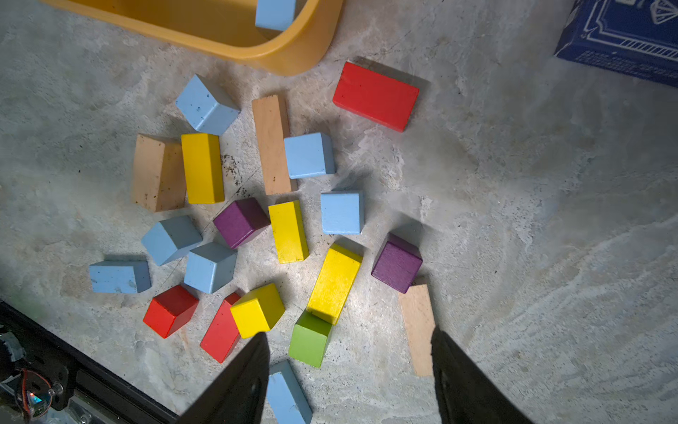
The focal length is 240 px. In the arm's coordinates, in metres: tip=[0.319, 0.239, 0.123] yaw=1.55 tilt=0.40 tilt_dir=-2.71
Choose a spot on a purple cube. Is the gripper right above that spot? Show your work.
Purple cube: pixel (241, 221)
Spot straight below the gripper: (370, 256)
Error right in the picture ≈ -0.105 m
Error up in the picture ≈ 0.029 m
Picture right, in the arm's axes = (cos(yaw), sin(yaw)) = (cos(1.55), sin(1.55)) = (0.021, 1.000)
Picture up, in the arm's axes = (-sin(yaw), cos(yaw)) = (-1.000, 0.021)
Move = error right * picture right + error up * picture up = -0.105 * (0.021, 1.000) + 0.029 * (-1.000, 0.021) = (-0.031, -0.104) m
Goal = tip + move = (0.319, 0.239) + (-0.031, -0.104) = (0.288, 0.135) m
Distance to move = sqrt((-0.031)^2 + (-0.104)^2) = 0.109 m
Lined up (within 0.02 m)? 0.109 >= 0.02, so no
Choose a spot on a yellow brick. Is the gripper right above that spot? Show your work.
Yellow brick: pixel (201, 151)
Spot straight below the gripper: (370, 256)
Error right in the picture ≈ -0.151 m
Error up in the picture ≈ 0.085 m
Picture right, in the arm's axes = (cos(yaw), sin(yaw)) = (cos(1.55), sin(1.55)) = (0.021, 1.000)
Picture up, in the arm's axes = (-sin(yaw), cos(yaw)) = (-1.000, 0.021)
Move = error right * picture right + error up * picture up = -0.151 * (0.021, 1.000) + 0.085 * (-1.000, 0.021) = (-0.088, -0.149) m
Goal = tip + move = (0.319, 0.239) + (-0.088, -0.149) = (0.231, 0.090) m
Distance to move = sqrt((-0.088)^2 + (-0.149)^2) = 0.173 m
Lined up (within 0.02 m)? 0.173 >= 0.02, so no
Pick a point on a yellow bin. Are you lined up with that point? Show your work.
Yellow bin: pixel (213, 27)
Spot straight below the gripper: (370, 256)
Error right in the picture ≈ -0.139 m
Error up in the picture ≈ 0.184 m
Picture right, in the arm's axes = (cos(yaw), sin(yaw)) = (cos(1.55), sin(1.55)) = (0.021, 1.000)
Picture up, in the arm's axes = (-sin(yaw), cos(yaw)) = (-1.000, 0.021)
Move = error right * picture right + error up * picture up = -0.139 * (0.021, 1.000) + 0.184 * (-1.000, 0.021) = (-0.187, -0.135) m
Goal = tip + move = (0.319, 0.239) + (-0.187, -0.135) = (0.132, 0.104) m
Distance to move = sqrt((-0.187)^2 + (-0.135)^2) = 0.231 m
Lined up (within 0.02 m)? 0.231 >= 0.02, so no
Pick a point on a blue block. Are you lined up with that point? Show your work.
Blue block: pixel (206, 105)
Spot straight below the gripper: (370, 256)
Error right in the picture ≈ -0.130 m
Error up in the picture ≈ 0.116 m
Picture right, in the arm's axes = (cos(yaw), sin(yaw)) = (cos(1.55), sin(1.55)) = (0.021, 1.000)
Picture up, in the arm's axes = (-sin(yaw), cos(yaw)) = (-1.000, 0.021)
Move = error right * picture right + error up * picture up = -0.130 * (0.021, 1.000) + 0.116 * (-1.000, 0.021) = (-0.119, -0.128) m
Goal = tip + move = (0.319, 0.239) + (-0.119, -0.128) = (0.200, 0.111) m
Distance to move = sqrt((-0.119)^2 + (-0.128)^2) = 0.175 m
Lined up (within 0.02 m)? 0.175 >= 0.02, so no
